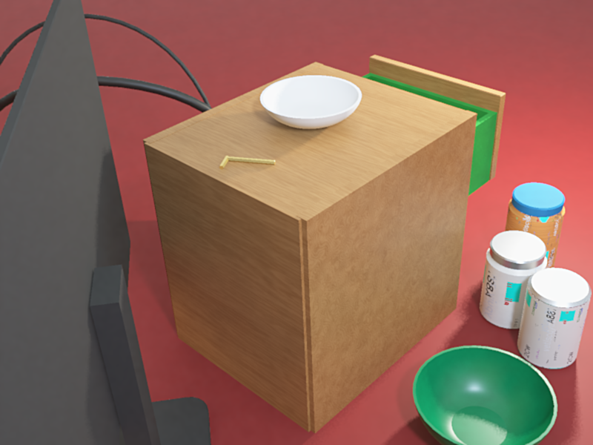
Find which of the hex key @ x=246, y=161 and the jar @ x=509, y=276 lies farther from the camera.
The jar.

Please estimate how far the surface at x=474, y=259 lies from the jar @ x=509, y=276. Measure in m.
0.185 m.

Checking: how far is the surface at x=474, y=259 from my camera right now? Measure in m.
1.129 m.

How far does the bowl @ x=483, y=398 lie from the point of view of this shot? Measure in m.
0.891 m.

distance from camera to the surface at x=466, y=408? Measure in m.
0.883 m.

